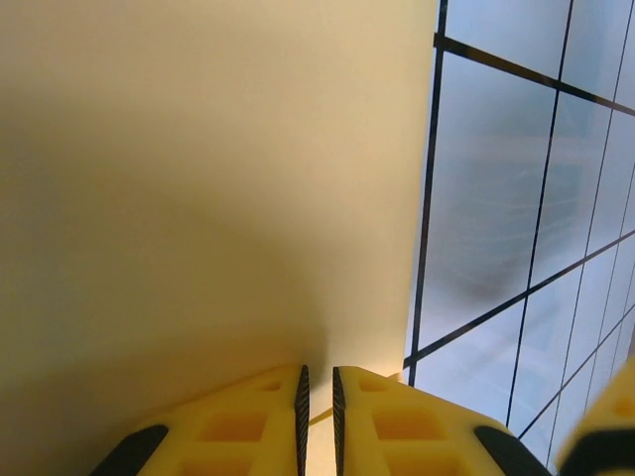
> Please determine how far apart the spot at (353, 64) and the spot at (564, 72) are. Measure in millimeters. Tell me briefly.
Roughly 142 millimeters.
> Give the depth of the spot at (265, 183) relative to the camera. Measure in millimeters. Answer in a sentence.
It's 80 millimeters away.
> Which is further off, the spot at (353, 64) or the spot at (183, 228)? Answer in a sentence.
I think the spot at (353, 64).
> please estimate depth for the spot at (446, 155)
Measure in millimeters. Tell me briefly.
Somewhere near 125 millimeters.
